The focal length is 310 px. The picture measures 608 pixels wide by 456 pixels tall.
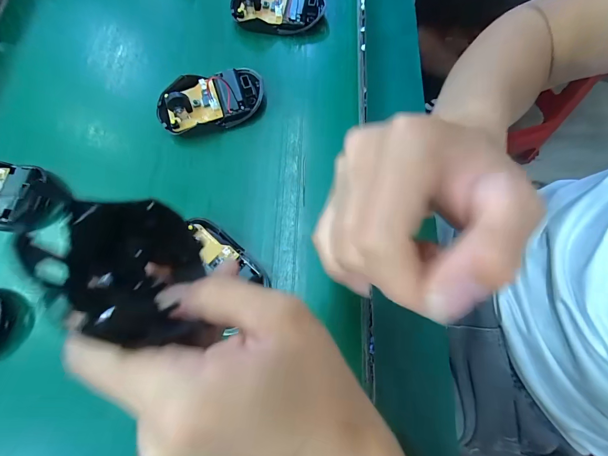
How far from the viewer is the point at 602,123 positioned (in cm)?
105.0

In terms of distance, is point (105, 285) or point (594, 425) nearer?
point (105, 285)

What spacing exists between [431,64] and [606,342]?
79.1cm

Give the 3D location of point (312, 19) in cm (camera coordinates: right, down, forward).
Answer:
(0.9, -20.9, 30.9)

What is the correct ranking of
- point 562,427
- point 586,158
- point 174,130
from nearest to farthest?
point 174,130, point 562,427, point 586,158

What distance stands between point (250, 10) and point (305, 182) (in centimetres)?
19.8

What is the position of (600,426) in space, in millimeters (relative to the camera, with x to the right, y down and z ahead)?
(285, 192, 298)

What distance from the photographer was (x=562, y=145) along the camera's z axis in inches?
44.01

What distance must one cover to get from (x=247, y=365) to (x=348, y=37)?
1.070ft

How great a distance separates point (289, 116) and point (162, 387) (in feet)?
0.809

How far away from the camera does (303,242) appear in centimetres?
24.6

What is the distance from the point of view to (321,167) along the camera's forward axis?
27.7 centimetres

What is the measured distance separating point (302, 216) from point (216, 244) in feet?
0.233

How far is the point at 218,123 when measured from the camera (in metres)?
0.278

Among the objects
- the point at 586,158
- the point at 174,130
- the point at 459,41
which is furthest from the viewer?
the point at 586,158

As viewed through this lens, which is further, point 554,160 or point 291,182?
point 554,160

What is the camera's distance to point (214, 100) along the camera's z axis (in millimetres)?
273

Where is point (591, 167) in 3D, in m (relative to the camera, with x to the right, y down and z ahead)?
(1.037, -0.218, 1.113)

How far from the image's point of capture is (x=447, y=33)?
0.737 m

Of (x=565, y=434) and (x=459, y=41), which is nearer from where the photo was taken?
(x=565, y=434)

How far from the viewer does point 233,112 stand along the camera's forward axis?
0.894 ft

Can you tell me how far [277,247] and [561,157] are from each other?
4.399ft

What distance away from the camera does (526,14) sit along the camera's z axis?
25.4cm
